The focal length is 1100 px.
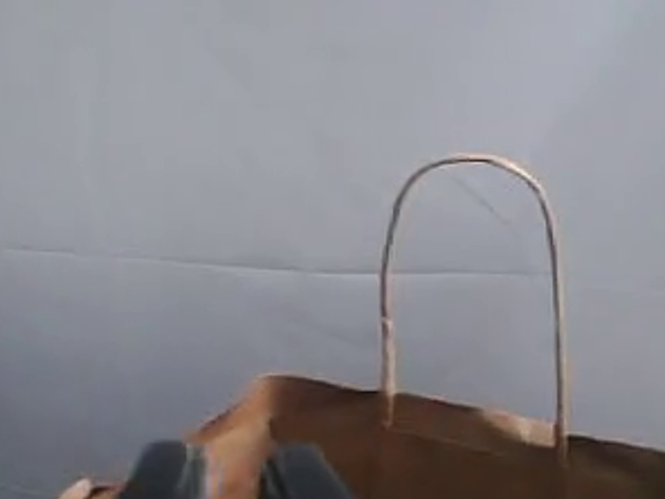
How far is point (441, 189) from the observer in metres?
0.754

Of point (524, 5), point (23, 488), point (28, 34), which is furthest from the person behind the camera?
point (23, 488)

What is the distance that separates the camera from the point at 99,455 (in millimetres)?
937

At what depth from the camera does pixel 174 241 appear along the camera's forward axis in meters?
0.832

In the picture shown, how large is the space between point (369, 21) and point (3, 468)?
543 mm

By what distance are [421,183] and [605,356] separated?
0.166 meters

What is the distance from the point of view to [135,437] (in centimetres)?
91.5

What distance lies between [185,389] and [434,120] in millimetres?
305

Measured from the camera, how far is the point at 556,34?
0.694 metres

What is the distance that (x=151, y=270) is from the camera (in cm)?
84.8

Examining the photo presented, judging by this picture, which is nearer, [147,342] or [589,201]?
[589,201]

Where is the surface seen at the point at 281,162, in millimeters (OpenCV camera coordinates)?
(-36, -61, 780)

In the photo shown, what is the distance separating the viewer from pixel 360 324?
2.644 feet

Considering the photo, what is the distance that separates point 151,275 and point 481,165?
0.892 feet

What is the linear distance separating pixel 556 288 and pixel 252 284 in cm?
21.7

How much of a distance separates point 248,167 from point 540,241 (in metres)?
0.207

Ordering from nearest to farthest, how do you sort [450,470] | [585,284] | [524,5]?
[450,470], [524,5], [585,284]

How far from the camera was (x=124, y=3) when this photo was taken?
77.6cm

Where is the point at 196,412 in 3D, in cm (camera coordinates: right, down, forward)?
(-10.9, 13.2, 88.4)

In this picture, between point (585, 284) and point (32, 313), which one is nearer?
point (585, 284)

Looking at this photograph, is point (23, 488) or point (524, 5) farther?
point (23, 488)

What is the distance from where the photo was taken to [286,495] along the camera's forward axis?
0.337 ft

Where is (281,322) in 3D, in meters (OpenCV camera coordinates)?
(-0.038, 0.055, 0.826)
